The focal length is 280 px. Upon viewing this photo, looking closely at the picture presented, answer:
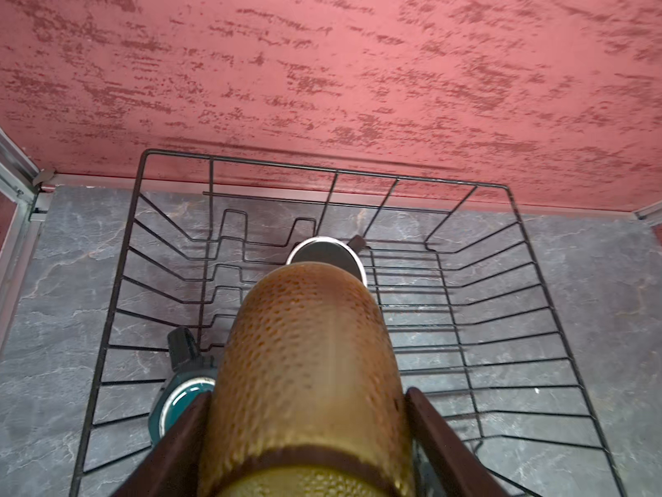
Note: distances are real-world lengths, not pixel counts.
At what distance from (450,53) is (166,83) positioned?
11.37 inches

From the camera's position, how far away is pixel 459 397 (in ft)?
1.280

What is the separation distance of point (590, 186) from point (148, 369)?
2.569ft

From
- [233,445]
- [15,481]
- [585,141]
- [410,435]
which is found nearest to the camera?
[233,445]

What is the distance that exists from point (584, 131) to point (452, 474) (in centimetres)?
52.2

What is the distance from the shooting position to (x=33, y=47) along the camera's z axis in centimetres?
22.4

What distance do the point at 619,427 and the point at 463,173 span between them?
1.375 ft

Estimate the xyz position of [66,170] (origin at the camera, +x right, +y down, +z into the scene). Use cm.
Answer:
(-37.0, -10.2, 35.5)

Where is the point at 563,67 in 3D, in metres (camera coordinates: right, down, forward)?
(0.247, -0.182, 0.321)

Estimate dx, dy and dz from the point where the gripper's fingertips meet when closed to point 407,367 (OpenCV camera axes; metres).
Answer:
(0.109, 0.099, 0.287)

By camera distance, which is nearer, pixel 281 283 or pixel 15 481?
pixel 281 283

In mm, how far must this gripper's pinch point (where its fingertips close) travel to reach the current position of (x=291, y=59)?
284

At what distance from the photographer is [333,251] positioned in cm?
27.4

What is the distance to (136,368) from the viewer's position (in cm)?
28.6

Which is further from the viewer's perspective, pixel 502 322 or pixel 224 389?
pixel 502 322

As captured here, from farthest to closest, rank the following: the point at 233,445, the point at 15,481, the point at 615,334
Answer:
the point at 615,334 > the point at 15,481 > the point at 233,445

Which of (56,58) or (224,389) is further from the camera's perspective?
(56,58)

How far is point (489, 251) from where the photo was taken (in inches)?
20.10

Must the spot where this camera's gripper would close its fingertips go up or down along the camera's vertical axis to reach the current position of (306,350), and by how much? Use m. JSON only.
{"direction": "up", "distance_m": 0.022}

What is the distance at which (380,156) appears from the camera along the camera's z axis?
0.412 meters

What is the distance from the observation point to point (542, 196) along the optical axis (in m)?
0.590

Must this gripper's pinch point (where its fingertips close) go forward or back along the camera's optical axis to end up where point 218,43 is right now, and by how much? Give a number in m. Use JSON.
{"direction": "forward", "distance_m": 0.150}

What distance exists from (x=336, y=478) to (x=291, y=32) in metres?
0.297

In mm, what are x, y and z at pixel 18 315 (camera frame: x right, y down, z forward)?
(-336, 68, 269)

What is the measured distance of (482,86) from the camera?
329mm

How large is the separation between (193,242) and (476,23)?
0.376 m

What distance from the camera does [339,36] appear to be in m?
0.257
